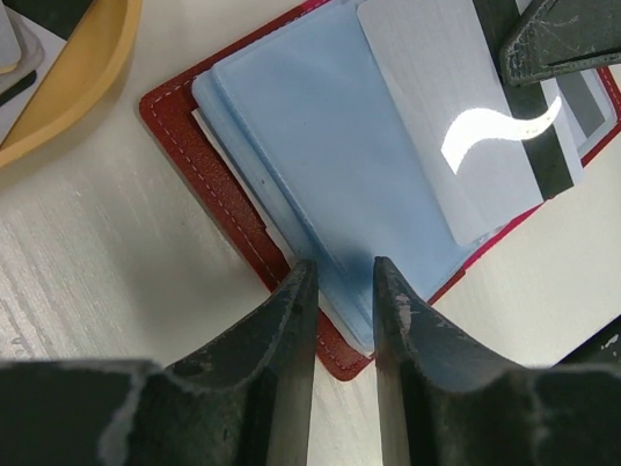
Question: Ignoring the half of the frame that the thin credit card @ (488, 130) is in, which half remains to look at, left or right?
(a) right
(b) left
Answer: b

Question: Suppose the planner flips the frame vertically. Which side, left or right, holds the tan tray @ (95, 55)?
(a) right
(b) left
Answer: b

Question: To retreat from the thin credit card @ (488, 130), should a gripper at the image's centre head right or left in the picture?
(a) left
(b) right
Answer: a

